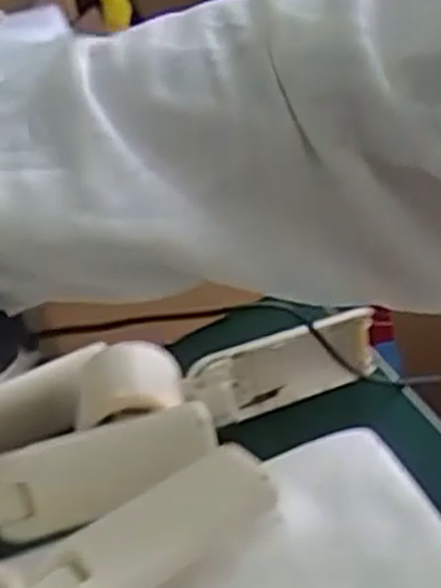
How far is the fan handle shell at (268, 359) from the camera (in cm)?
45.6
